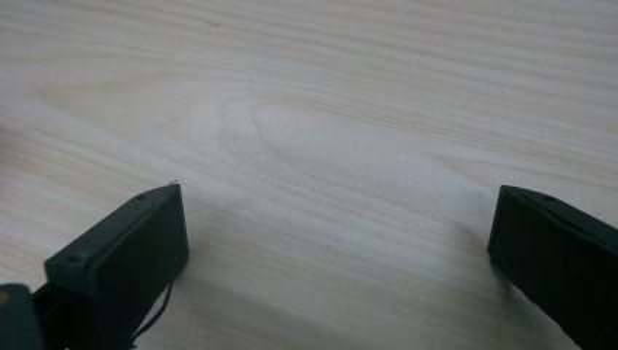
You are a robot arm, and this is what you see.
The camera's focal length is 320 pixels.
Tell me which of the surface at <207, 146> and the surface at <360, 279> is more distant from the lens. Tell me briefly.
The surface at <207, 146>, I'd say.
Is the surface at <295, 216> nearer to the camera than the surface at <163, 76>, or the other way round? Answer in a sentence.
I'd say the surface at <295, 216>.
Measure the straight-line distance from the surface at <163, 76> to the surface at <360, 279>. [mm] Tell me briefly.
Estimated: 109 mm.
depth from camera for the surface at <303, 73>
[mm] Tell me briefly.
Looks like 130 mm.
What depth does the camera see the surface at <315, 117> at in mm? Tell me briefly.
About 119 mm.
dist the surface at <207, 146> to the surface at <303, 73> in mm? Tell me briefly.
~49 mm
